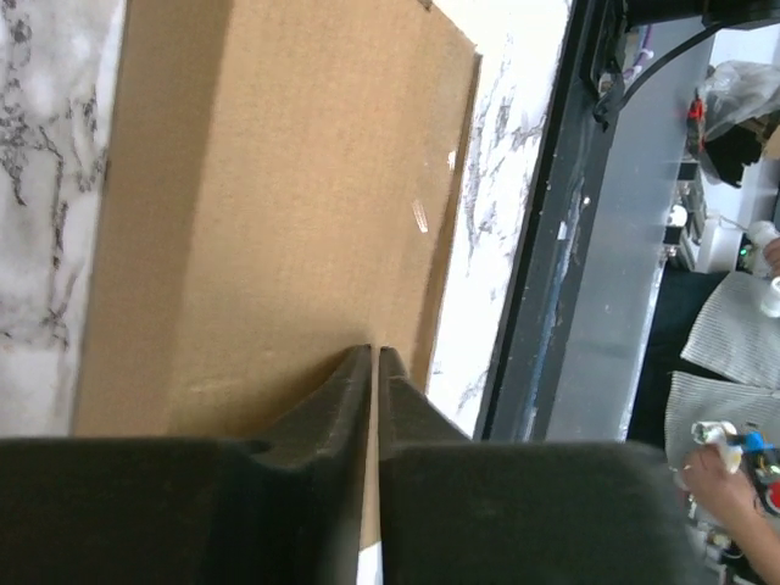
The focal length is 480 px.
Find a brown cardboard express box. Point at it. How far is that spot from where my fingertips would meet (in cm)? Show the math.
Where the fingertips would meet: pixel (372, 358), depth ≈ 14.9 cm
Brown cardboard express box: pixel (277, 216), depth ≈ 11.4 cm
Ahead = object depth − fingertip depth = 11.4 − 14.9 = -3.5 cm
Right of the fingertips ≈ -2.1 cm
Down from the fingertips ≈ -3.8 cm
Straight-line distance = √(ahead² + right² + down²) = √((-3.5)² + (-2.1)² + (-3.8)²) = 5.6 cm
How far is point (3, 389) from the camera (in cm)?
11.8
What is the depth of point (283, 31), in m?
0.106
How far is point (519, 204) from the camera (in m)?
0.338
